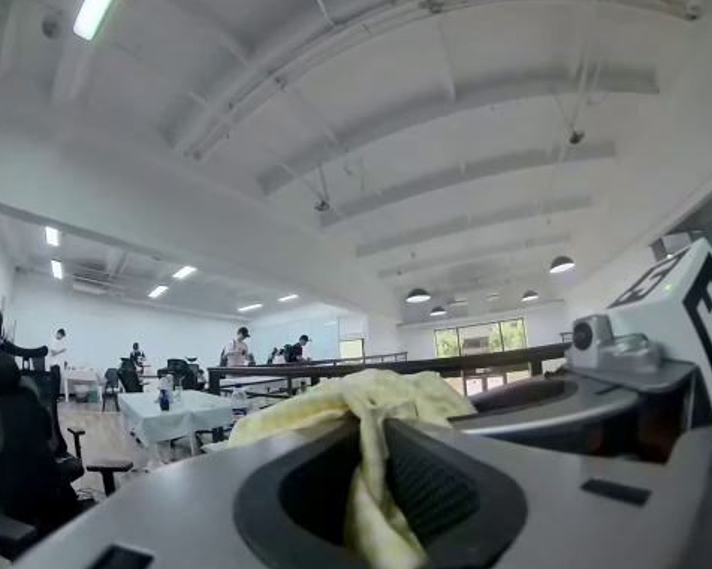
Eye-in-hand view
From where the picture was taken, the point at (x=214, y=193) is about 262 centimeters away.
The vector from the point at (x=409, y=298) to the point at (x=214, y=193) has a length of 396 centimeters.
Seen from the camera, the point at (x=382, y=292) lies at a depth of 634 centimeters.
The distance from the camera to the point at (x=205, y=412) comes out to 120 centimeters.
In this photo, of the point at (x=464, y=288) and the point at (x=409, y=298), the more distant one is the point at (x=464, y=288).
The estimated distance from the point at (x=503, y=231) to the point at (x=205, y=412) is 583 centimeters.
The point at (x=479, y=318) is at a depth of 525 centimeters.
